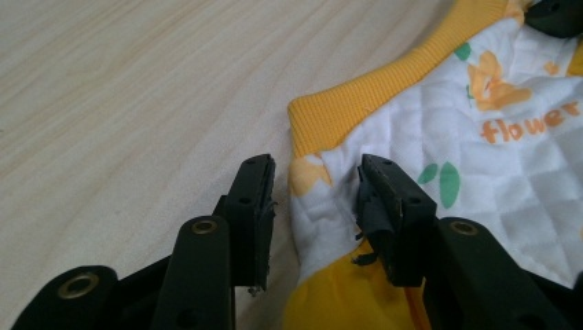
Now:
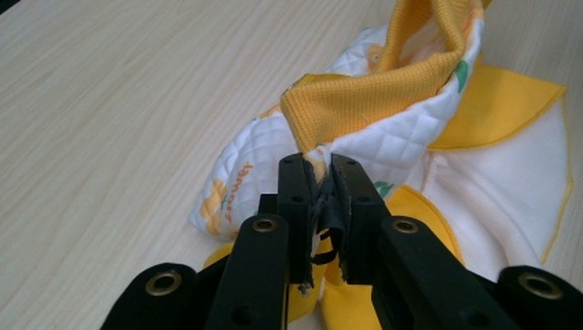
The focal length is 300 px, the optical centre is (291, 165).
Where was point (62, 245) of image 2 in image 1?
hidden
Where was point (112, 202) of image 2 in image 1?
[160, 225]
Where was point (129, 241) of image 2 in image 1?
hidden
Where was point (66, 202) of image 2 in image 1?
[79, 202]
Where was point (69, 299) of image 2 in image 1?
out of view
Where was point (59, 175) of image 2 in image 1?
[74, 144]
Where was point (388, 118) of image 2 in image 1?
moved
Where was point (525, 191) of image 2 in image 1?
out of view
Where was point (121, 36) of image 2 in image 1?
out of view
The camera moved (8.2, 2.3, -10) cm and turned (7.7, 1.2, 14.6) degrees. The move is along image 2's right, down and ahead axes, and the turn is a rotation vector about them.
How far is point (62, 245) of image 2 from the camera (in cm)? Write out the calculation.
Match in image 1: hidden, so can't triangulate
Estimated depth ~ 19.5 cm
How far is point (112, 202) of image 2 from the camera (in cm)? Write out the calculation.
Match in image 1: (160, 225)
Lens distortion: small
Without the rotation = (160, 225) rotated by (-7.7, -1.2, -14.6) degrees = (172, 303)
Disparity in y = 303 - 202 = 101 px
Pixels from centre = 303 - 165 = 138 px
Depth = (focal length * move down - pixels from centre * move ahead) / disparity = (300 * 2.3 - 138 * (-10)) / 101 = (690 - (-1380)) / 101 = 2070 / 101 = 20.5 cm
